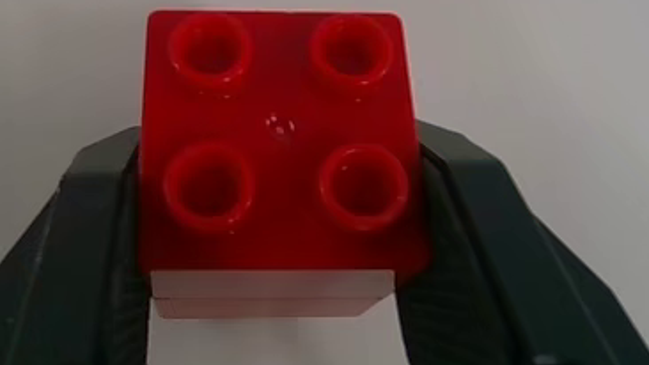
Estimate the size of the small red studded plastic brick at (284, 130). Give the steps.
Real span: about 3.9 cm
Endpoints: (284, 13), (284, 316)
Apparent span = 316 - 13 = 303 px
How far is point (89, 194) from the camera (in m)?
0.070
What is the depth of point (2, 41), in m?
0.124
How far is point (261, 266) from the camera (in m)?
0.074
